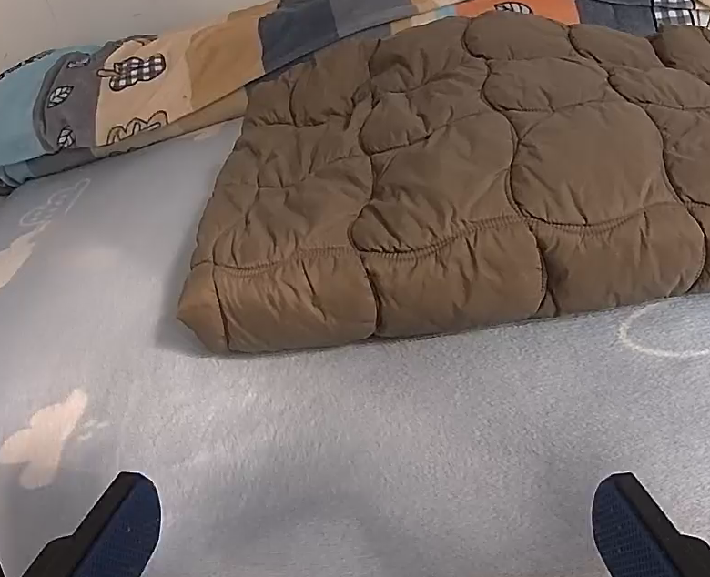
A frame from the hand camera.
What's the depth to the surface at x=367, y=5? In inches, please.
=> about 29.5 inches
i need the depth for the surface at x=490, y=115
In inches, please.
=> about 14.0 inches
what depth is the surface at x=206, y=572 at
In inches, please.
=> about 10.6 inches
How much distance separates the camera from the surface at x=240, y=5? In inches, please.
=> about 45.2 inches
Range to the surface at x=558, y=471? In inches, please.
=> about 10.6 inches
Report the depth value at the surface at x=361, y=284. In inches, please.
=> about 12.8 inches
